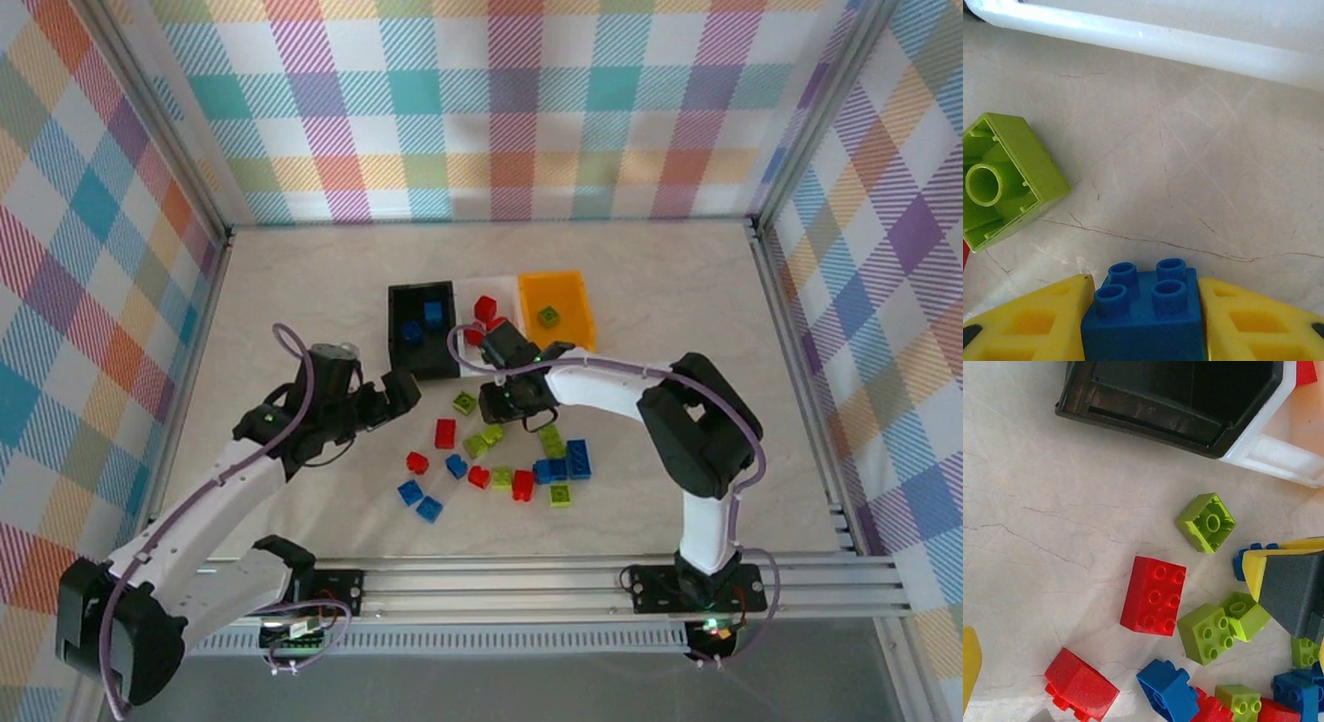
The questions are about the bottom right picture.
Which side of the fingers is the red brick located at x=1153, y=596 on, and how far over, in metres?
right by 0.004 m
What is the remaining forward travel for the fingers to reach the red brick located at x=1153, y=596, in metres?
0.108 m
